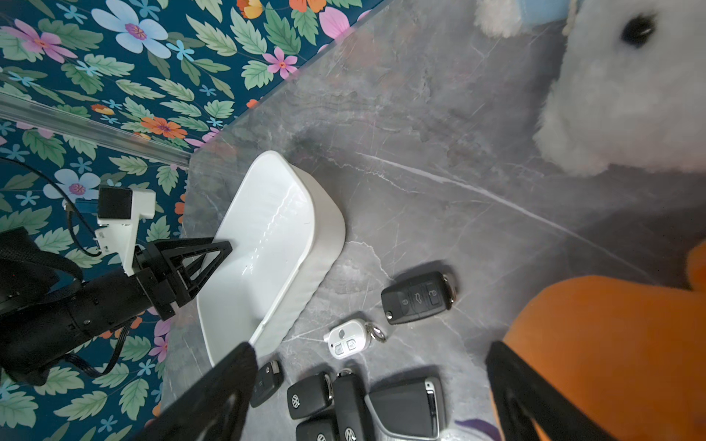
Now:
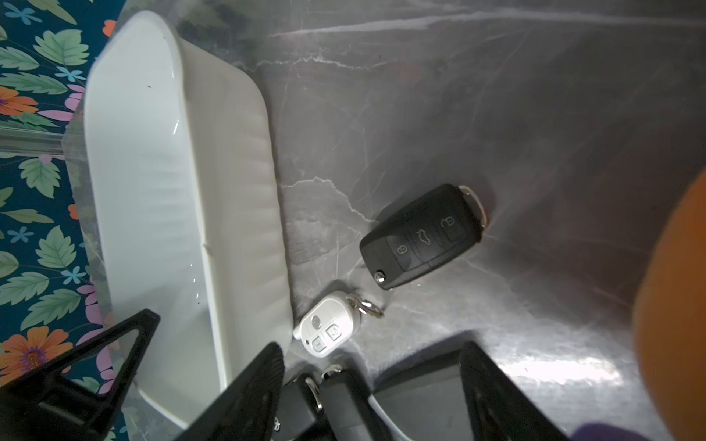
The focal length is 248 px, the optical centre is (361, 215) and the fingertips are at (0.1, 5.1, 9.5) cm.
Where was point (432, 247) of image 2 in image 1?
[422, 305]
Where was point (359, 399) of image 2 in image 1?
[358, 395]
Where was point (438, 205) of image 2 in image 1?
[429, 282]
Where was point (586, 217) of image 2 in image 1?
[508, 312]
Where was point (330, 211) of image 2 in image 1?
[368, 266]
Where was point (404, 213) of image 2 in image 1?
[410, 281]
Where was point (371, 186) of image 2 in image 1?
[396, 258]
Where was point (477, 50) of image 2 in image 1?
[466, 204]
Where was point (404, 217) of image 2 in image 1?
[410, 283]
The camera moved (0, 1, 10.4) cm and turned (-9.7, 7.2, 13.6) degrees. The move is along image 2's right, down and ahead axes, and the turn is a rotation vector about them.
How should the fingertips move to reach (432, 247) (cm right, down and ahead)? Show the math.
Match in image 1: (422, 305)
Lens distortion: small, but non-square pixels can throw off triangulation
Depth ~ 12.3 cm
Right of the camera = (x - centre x) * depth / focal length = (432 - 361) * 12.3 / 248 = 3.5 cm
Down from the camera = (y - centre y) * depth / focal length = (247 - 215) * 12.3 / 248 = 1.6 cm
Offset = (right, down, depth) - fingertips = (3.5, 1.6, 12.3) - (0.1, 5.1, 9.5) = (3.4, -3.5, 2.8) cm
Between the fingers? no
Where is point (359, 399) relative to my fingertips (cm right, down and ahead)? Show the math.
Match in image 1: (358, 395)
Lens distortion: small
With the camera's turn undone = (358, 395) rotated by (9.7, -7.2, -13.6) degrees = (362, 337)
Parallax in y = 337 - 399 = -62 px
Pixels from centre = 337 - 215 = 122 px
Depth = (focal length * move down - pixels from centre * move ahead) / parallax = (248 * 1 - 122 * 10.4) / (-62) = (248 - 1268.8) / (-62) = -1020.8 / (-62) = 16.5 cm
Right of the camera ~ -0.2 cm
Down from the camera ~ 11.5 cm
Offset = (right, down, depth) - fingertips = (-0.2, 11.5, 16.5) - (0.1, 5.1, 9.5) = (-0.3, 6.4, 7.0) cm
Between the fingers? no
